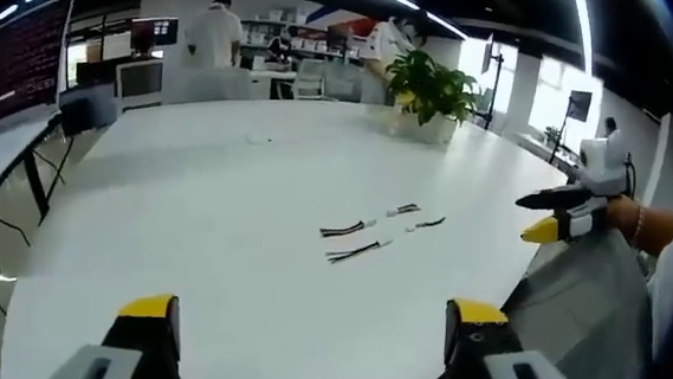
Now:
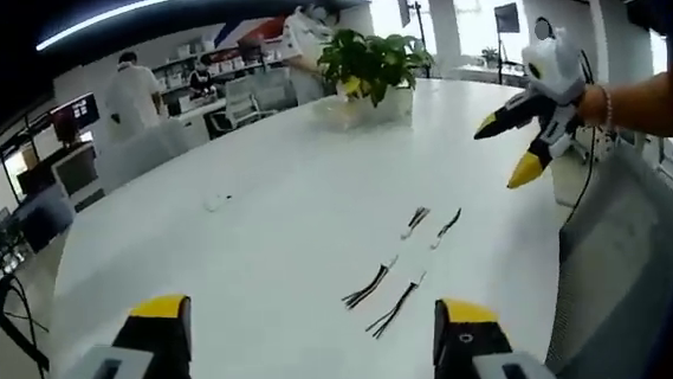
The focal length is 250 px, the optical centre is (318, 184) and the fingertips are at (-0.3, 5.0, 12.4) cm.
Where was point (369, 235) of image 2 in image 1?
[363, 202]
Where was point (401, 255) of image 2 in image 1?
[379, 222]
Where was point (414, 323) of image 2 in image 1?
[367, 267]
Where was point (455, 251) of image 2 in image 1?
[426, 241]
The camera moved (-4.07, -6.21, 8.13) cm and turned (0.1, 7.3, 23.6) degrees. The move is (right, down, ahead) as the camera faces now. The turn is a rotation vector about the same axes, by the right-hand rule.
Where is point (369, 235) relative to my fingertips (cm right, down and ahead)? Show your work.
Match in image 1: (363, 202)
Lens distortion: small
Corrected for the turn = (363, 202) rotated by (-0.1, -7.3, -23.6) degrees = (335, 189)
Shift in y = 189 - 235 = -46 px
Pixels from centre = 189 - 184 = 5 px
Depth = (focal length * move down - pixels from centre * move ahead) / shift = (250 * (-6.21) - 5 * 8.13) / (-46) = (-1552.5 - 40.65) / (-46) = -1593.15 / (-46) = 34.6 cm
Right of the camera ≈ 7.3 cm
Down from the camera ≈ 7.2 cm
From the fingertips = (right, down, depth) - fingertips = (7.3, 7.2, 34.6) - (-0.3, 5.0, 12.4) = (7.6, 2.2, 22.2) cm
Would closing now pinch that exact spot? no
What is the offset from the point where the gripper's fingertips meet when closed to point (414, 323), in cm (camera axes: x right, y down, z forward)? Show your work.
Match in image 1: (367, 267)
Lens distortion: too large to triangulate
Estimated depth ≈ 20.7 cm
Right of the camera ≈ 9.6 cm
Down from the camera ≈ 13.8 cm
From the fingertips = (right, down, depth) - fingertips = (9.6, 13.8, 20.7) - (-0.3, 5.0, 12.4) = (9.9, 8.8, 8.3) cm
Would closing now pinch that exact spot? no
